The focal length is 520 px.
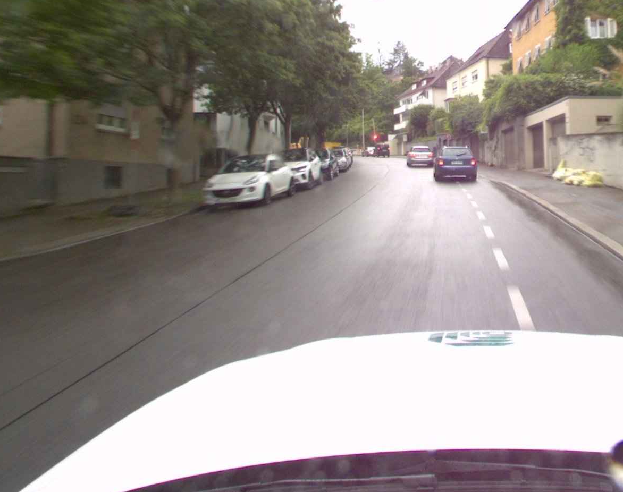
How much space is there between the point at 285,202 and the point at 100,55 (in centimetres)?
571

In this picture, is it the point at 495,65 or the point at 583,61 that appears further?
the point at 495,65

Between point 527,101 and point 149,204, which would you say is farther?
point 527,101

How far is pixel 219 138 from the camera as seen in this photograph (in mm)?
33018

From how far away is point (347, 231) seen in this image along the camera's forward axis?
9.08m

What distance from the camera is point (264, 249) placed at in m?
8.23

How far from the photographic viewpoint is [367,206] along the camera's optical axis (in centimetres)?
1254

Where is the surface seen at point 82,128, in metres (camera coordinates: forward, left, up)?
(18.66, 6.91, 3.84)

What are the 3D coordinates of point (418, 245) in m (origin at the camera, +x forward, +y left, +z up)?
(7.52, -1.55, -0.02)

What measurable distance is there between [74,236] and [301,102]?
67.5ft

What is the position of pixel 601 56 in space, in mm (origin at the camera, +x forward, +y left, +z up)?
(27601, -17798, 11299)

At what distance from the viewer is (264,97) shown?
25.1 metres

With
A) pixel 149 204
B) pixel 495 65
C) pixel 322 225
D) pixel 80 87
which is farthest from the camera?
pixel 495 65

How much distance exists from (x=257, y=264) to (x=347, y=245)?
4.68 ft

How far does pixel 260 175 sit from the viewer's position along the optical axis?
51.1 feet

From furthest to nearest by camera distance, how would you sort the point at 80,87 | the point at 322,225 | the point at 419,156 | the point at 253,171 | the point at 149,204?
the point at 419,156 → the point at 149,204 → the point at 253,171 → the point at 80,87 → the point at 322,225

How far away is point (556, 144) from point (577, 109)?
171 cm

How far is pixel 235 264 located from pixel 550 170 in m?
15.9

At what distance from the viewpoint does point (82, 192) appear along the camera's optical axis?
62.4 ft

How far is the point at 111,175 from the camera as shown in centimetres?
2098

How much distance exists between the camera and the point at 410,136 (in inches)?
2856

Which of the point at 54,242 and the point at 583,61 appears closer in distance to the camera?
the point at 54,242

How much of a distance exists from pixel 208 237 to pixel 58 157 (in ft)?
32.1
